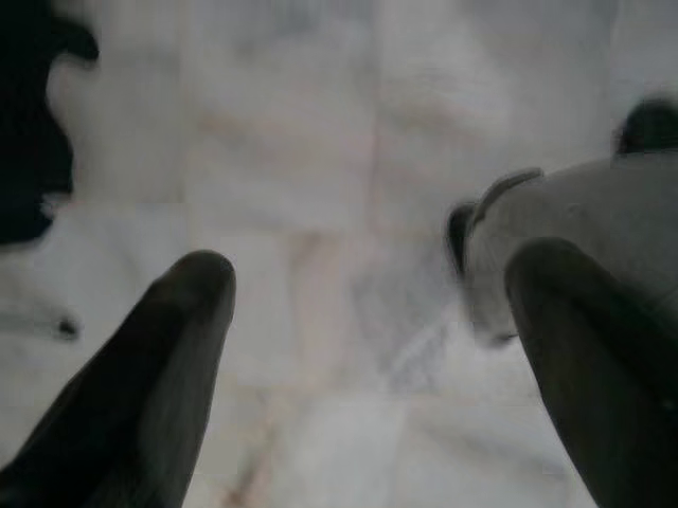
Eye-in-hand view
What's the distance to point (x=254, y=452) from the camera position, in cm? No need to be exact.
It's roughly 66 cm from the lens.
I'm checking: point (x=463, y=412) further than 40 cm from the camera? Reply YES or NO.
YES
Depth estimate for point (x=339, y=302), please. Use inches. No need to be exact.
Estimated at 24 in.
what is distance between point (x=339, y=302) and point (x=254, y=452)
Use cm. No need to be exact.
approx 28 cm
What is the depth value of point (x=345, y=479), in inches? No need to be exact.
26 in, roughly.
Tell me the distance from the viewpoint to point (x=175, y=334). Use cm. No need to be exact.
About 7 cm from the camera.
